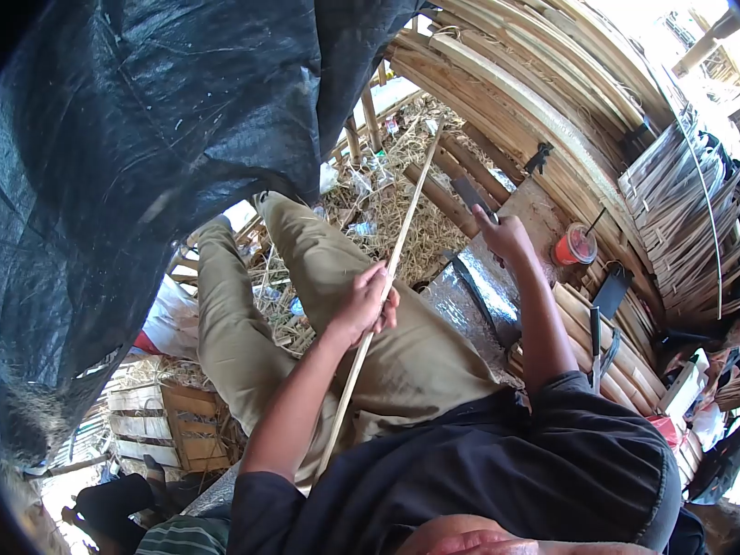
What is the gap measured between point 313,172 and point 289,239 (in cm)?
15.3

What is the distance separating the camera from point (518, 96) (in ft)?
1.560

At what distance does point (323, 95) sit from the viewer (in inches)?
17.42

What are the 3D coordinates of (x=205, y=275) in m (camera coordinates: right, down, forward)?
(-0.414, -0.005, 0.629)

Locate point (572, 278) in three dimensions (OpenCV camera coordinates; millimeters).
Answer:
(499, 4, 573)

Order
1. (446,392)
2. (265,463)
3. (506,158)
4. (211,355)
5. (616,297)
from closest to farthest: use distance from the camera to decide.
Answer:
1. (265,463)
2. (446,392)
3. (211,355)
4. (616,297)
5. (506,158)

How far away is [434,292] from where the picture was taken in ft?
1.963

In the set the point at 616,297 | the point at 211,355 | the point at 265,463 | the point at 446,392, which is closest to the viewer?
the point at 265,463

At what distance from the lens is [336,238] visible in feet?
1.974

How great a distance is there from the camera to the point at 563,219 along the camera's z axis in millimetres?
621

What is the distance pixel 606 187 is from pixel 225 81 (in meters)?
0.782

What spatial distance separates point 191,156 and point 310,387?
1.431ft

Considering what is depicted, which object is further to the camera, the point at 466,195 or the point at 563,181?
the point at 563,181

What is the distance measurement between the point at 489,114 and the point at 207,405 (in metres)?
1.407

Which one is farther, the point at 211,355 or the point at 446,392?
the point at 211,355

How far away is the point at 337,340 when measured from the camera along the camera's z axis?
0.399 m

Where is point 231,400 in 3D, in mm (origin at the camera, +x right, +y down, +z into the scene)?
(-256, 222, 440)

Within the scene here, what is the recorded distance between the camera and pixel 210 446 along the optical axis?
0.889m

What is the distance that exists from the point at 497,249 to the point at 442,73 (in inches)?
19.37

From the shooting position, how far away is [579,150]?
46.1 cm

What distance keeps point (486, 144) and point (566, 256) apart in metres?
0.369

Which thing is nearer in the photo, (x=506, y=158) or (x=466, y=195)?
(x=466, y=195)

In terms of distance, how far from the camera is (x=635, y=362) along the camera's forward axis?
417 millimetres
